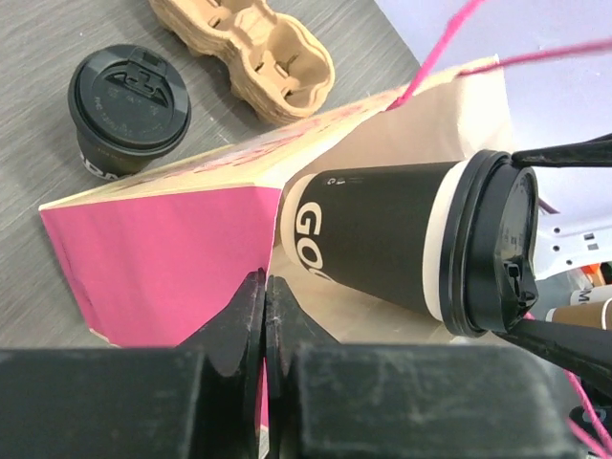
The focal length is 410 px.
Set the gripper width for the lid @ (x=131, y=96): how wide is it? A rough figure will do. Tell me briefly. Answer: 81 mm or so.
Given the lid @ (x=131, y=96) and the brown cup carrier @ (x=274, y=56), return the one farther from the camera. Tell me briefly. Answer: The brown cup carrier is the farther one.
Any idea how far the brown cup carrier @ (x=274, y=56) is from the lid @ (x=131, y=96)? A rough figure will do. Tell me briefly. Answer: It comes to 231 mm.
